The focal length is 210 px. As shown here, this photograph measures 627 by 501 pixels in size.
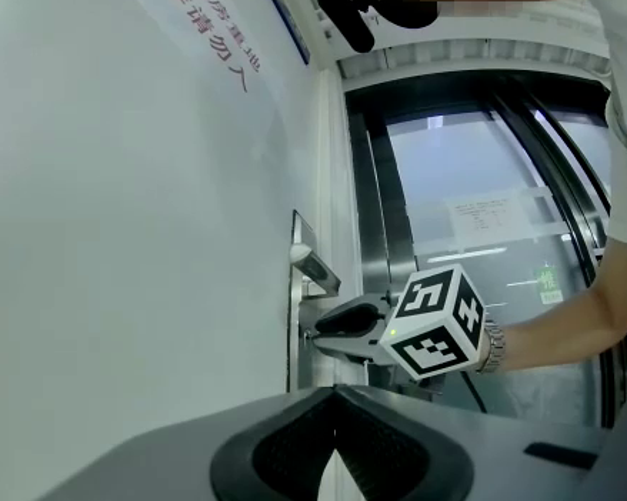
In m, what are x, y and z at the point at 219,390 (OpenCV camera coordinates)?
(-0.080, 0.112, 0.148)

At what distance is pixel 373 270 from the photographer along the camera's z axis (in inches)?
29.53

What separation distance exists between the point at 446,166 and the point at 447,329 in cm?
99.6

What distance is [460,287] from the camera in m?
0.16

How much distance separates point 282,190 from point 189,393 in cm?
28.4

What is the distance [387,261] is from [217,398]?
0.74m

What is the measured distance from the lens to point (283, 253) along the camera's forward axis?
0.30 m

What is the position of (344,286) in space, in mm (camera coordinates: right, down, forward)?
(62, 70, 416)

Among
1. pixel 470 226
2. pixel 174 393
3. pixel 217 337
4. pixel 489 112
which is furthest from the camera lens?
pixel 489 112

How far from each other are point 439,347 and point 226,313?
0.615 ft

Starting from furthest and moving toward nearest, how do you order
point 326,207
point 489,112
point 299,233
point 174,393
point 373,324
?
point 489,112, point 326,207, point 299,233, point 373,324, point 174,393

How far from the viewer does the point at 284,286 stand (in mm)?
290

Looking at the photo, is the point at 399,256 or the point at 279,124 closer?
the point at 279,124

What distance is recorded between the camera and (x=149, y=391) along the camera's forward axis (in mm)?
99

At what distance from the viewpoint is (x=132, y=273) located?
113 mm

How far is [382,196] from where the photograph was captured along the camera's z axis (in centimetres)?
91.9

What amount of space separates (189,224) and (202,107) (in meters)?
0.13

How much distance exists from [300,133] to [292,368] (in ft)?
1.47

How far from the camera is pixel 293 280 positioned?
1.010 ft

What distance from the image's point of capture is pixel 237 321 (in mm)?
191

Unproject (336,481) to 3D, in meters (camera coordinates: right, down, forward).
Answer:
(0.030, 0.370, 0.228)

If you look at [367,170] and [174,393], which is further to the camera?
[367,170]

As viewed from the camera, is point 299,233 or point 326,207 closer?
point 299,233
